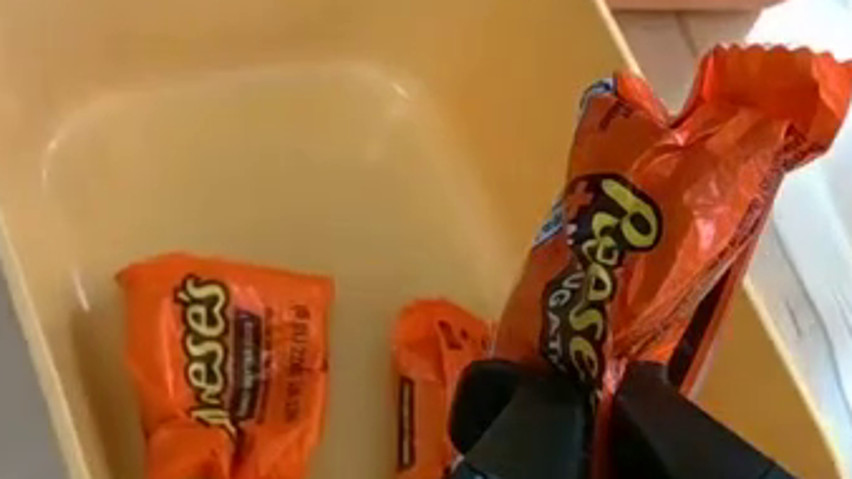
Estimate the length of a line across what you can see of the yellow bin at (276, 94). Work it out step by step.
Actual span ≈ 14.1 cm
Opposite edges: (2, 267), (622, 39)
Span in the image = √((622 − 2)² + (267 − 39)²) = 661 px
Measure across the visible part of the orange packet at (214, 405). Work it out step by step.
Actual span ≈ 3.9 cm
Opposite edges: (140, 401), (321, 411)
Span in the image = √((321 − 140)² + (411 − 401)²) = 181 px
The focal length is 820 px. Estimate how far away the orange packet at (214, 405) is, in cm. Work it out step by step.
Depth = focal length × actual span / span in the image = 820 × 3.9 / 181 = 17.7 cm
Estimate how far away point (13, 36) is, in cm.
18.2
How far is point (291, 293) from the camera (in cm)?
20.2
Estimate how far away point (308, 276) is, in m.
0.208
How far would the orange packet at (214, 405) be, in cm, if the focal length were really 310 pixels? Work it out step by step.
Depth = focal length × actual span / span in the image = 310 × 3.9 / 181 = 6.7 cm
